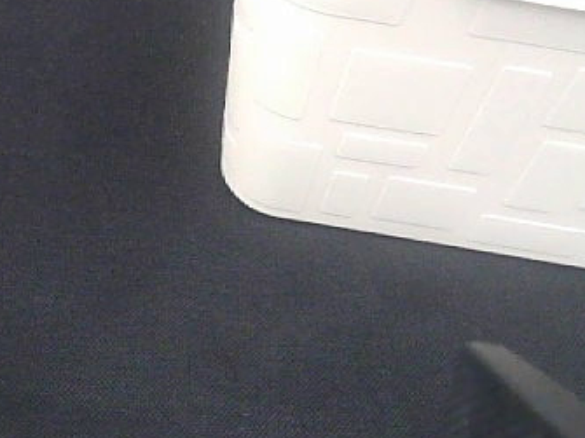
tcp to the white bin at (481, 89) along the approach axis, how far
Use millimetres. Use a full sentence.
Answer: The along-axis distance from the fingertips to the white bin at (481, 89) works out to 231 mm.
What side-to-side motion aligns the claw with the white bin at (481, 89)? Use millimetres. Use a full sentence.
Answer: The off-center distance of the white bin at (481, 89) from the gripper centerline is 122 mm to the right.
